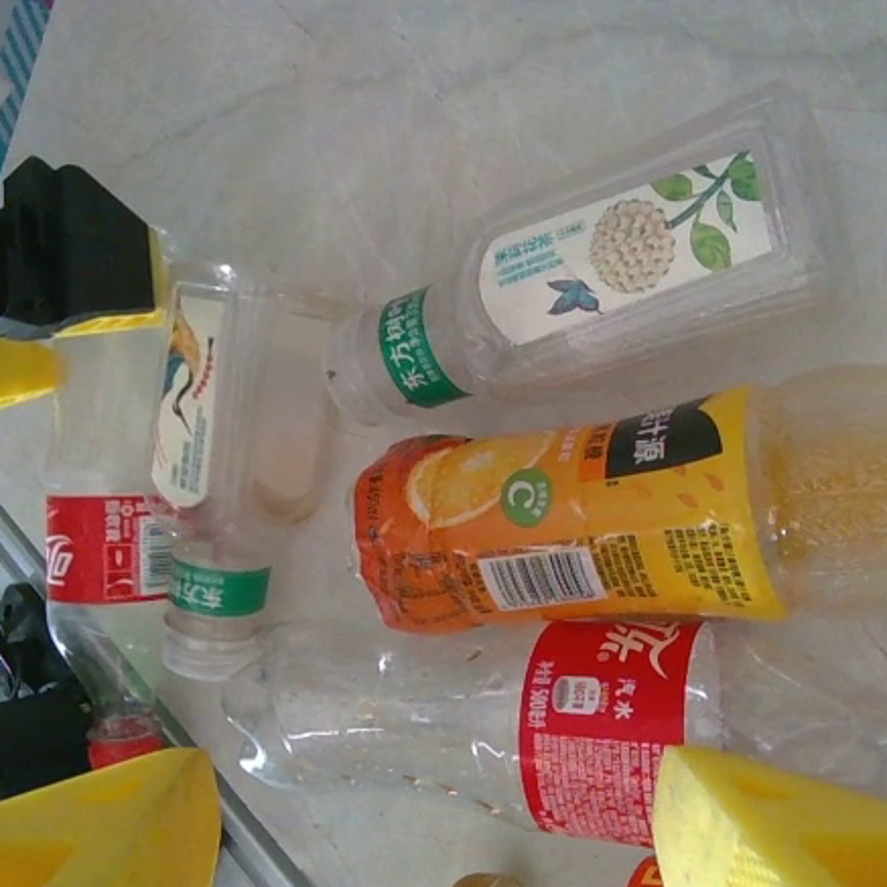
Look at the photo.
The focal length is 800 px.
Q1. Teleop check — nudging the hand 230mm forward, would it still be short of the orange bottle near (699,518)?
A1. No.

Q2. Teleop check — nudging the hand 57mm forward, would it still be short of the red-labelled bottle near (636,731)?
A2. Yes.

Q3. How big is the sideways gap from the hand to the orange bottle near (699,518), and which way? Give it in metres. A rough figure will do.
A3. Around 0.06m to the right.

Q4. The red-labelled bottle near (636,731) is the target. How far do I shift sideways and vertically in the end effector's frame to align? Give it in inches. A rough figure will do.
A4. Shift 2in to the right and 3in down.

